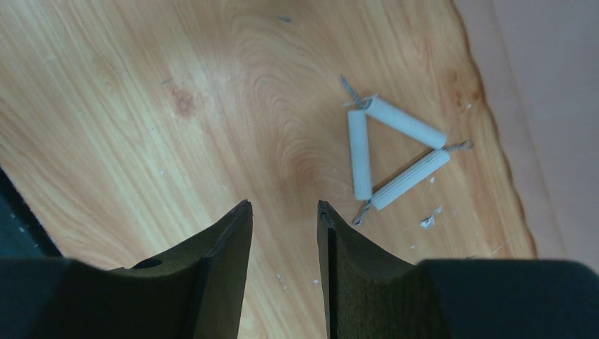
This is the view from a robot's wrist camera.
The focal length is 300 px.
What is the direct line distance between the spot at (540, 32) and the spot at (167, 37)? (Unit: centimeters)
roughly 21.6 centimetres
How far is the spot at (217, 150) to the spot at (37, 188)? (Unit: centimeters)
roughly 11.2 centimetres
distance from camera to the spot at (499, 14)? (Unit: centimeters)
roughly 17.3 centimetres
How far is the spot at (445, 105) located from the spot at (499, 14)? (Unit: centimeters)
roughly 5.7 centimetres
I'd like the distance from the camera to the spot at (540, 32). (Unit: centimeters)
roughly 17.7 centimetres
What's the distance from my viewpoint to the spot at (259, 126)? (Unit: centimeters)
roughly 18.3 centimetres
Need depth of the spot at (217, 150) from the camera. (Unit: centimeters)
roughly 18.5 centimetres
